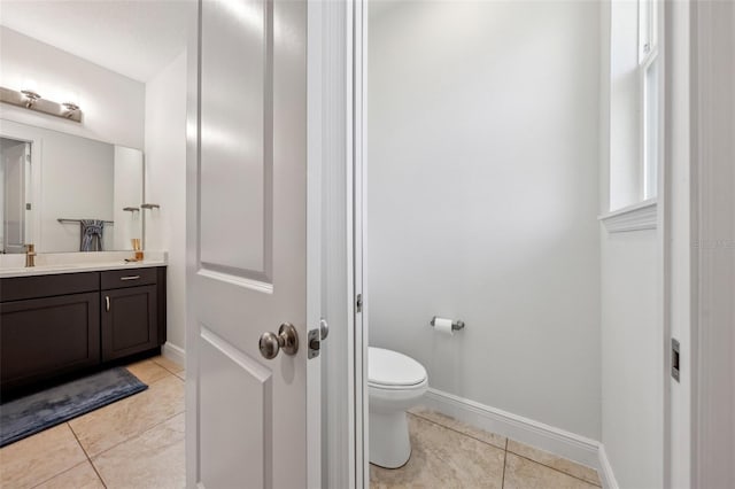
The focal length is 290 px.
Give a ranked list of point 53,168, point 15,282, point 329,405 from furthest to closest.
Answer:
point 53,168 → point 15,282 → point 329,405

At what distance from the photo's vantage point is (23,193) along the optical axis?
2127 mm

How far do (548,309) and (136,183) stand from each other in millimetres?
3385

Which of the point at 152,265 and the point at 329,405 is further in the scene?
the point at 152,265

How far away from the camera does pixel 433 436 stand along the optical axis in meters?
1.53

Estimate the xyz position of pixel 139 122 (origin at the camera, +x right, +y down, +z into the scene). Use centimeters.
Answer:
(-213, -114, 273)

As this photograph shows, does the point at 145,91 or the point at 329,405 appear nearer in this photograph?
the point at 329,405

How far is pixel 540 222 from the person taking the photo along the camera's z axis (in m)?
1.44

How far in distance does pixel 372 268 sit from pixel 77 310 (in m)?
2.11

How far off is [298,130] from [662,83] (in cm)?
57

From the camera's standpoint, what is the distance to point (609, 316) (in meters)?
1.19

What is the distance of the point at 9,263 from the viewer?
208cm

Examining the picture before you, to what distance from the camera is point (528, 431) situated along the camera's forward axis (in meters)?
1.46

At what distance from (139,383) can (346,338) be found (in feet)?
7.09

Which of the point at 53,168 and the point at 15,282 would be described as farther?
the point at 53,168

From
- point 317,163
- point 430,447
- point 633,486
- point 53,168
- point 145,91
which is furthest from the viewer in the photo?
point 145,91

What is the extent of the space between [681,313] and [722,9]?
382mm

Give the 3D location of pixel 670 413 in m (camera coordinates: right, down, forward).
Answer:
(0.43, 0.24, 0.41)

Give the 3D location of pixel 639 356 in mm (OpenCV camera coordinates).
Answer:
(825, 340, 886)

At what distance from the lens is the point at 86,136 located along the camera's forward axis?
8.02ft

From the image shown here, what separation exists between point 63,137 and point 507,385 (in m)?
3.63

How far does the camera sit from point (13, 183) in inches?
82.1

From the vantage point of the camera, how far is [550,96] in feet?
4.62
